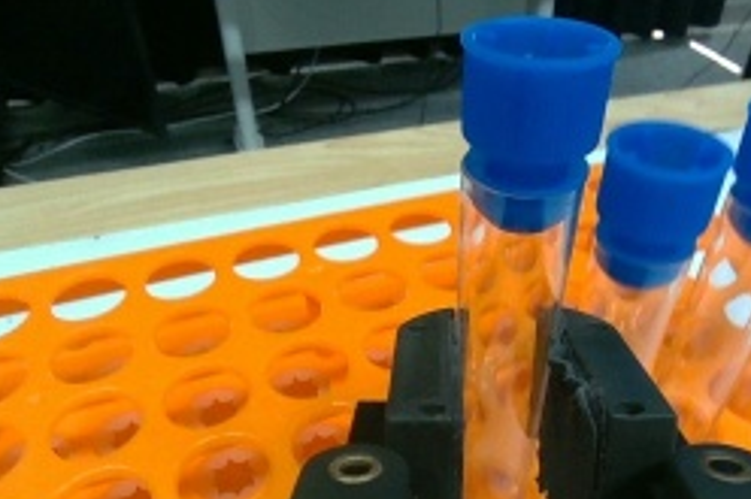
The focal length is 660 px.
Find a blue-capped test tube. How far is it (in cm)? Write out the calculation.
Position in the image: (667, 161)
Edge pixels: (609, 322), (678, 125)
Size in the image = √((678 - 609)² + (322 - 125)²) = 209 px
Actual size ≈ 2.8 cm
Distance = focal length · actual size / size in the image = 660 · 2.8 / 209 = 8.8 cm
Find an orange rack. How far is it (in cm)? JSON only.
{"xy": [92, 403], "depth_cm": 14.2}
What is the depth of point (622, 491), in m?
0.075
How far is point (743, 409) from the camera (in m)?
0.142
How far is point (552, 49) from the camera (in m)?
0.063
